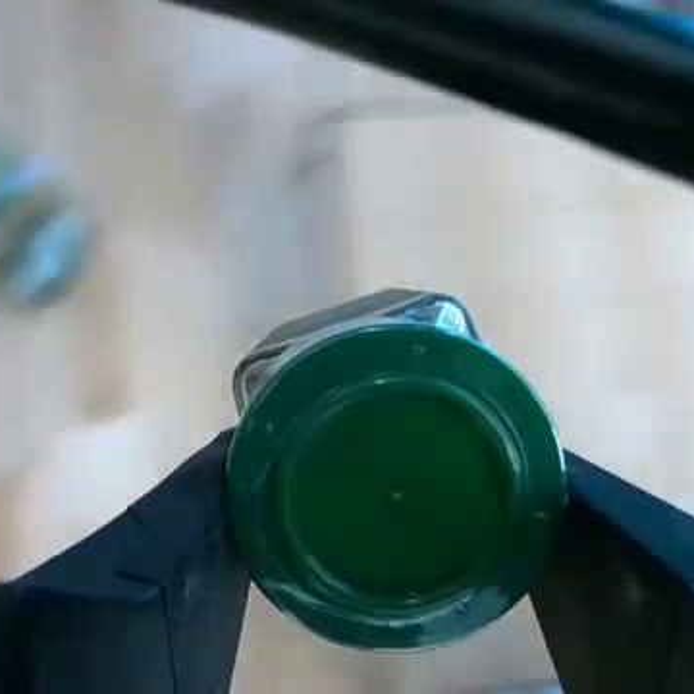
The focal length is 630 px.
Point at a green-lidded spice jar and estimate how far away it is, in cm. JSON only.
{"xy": [394, 490], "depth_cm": 8.0}
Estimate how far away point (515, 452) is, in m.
0.079
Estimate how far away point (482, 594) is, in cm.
7.9
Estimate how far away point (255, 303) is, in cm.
32.1
